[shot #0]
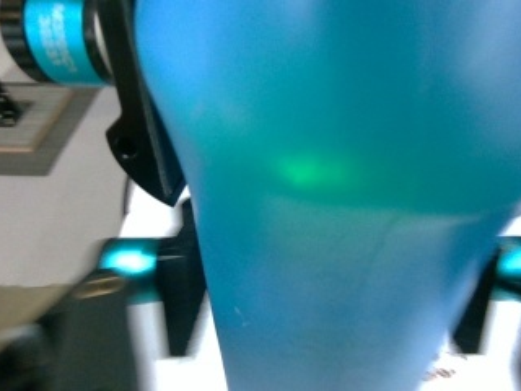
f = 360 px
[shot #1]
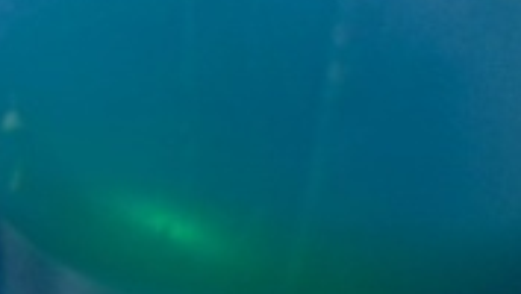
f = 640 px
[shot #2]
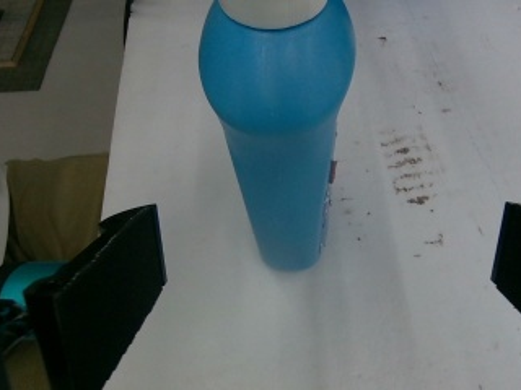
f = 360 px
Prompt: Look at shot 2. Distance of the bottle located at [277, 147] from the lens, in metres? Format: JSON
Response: {"value_m": 0.12}

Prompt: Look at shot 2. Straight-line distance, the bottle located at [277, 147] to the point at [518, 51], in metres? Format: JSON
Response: {"value_m": 0.34}

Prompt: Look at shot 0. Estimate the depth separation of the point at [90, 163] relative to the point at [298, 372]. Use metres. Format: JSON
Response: {"value_m": 1.47}

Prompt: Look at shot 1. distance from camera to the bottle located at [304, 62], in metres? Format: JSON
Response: {"value_m": 0.04}

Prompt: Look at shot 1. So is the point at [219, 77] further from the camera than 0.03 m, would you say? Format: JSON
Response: {"value": true}

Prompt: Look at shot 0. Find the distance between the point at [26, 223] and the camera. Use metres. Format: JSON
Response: {"value_m": 1.32}

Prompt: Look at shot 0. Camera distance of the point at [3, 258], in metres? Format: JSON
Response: {"value_m": 1.22}

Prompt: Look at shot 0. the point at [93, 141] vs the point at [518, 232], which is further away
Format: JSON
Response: {"value": "point at [93, 141]"}

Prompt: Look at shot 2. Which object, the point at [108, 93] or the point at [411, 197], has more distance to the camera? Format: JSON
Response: {"value": "point at [108, 93]"}

